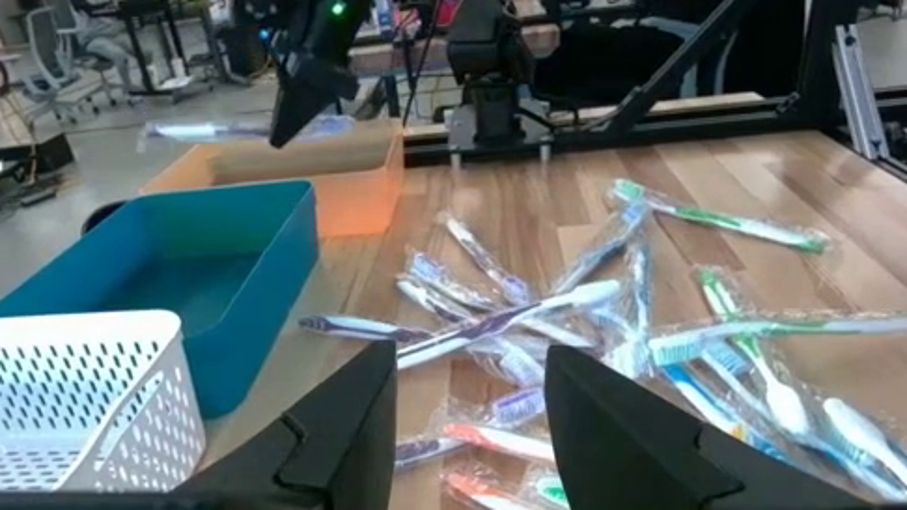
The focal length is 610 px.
Query: The white basket located at x=43, y=402, relative to the gripper: left side or right side?
(a) right (b) left
Result: (b) left
